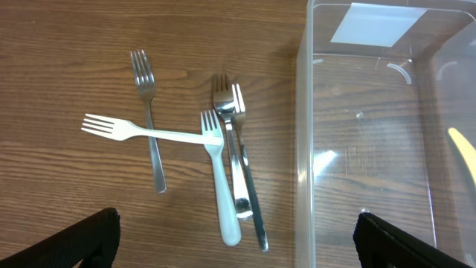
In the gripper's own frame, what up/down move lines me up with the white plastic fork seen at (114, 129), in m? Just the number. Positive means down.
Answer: +0.056
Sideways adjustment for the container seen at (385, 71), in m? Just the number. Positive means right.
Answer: +0.202
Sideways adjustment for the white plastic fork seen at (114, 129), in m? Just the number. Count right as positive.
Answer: -0.157
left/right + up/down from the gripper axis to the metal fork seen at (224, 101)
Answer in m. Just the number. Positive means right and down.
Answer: -0.018, +0.025
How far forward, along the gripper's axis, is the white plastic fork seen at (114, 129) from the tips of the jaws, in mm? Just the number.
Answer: 206
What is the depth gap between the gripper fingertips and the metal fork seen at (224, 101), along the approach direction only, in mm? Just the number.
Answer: 224
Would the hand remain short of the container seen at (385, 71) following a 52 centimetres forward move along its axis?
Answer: no
